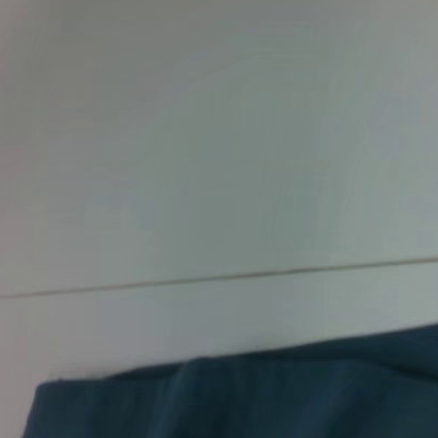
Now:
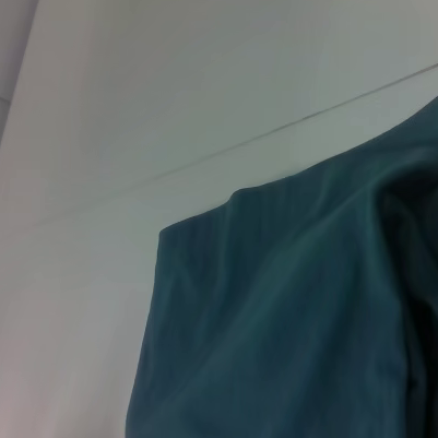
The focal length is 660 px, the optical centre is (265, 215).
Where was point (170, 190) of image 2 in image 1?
[65, 326]
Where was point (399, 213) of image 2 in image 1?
out of view
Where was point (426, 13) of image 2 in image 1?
out of view
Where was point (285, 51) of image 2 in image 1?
[270, 182]
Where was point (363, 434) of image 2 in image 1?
out of view
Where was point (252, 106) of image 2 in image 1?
[214, 239]
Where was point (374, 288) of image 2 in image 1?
out of view
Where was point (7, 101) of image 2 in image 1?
out of view
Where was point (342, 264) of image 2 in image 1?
out of view
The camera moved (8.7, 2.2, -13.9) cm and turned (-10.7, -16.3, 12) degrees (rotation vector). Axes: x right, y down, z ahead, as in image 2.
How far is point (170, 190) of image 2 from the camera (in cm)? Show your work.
Same point in image 1: (65, 326)
Lens distortion: small
Corrected for the turn = (65, 326) rotated by (10.7, 16.3, -12) degrees = (272, 218)
Parallax in x = 272 - 170 = 102 px
Pixels from centre = 272 - 265 = 7 px
Depth = (focal length × move right - pixels from centre × move ahead) / parallax = (660 × 8.7 - 7 × (-13.9)) / 102 = (5742 - (-97.3)) / 102 = 5839.3 / 102 = 57.2 cm
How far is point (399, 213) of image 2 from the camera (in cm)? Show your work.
Same point in image 1: out of view, so can't triangulate
Depth ≈ 32.8 cm
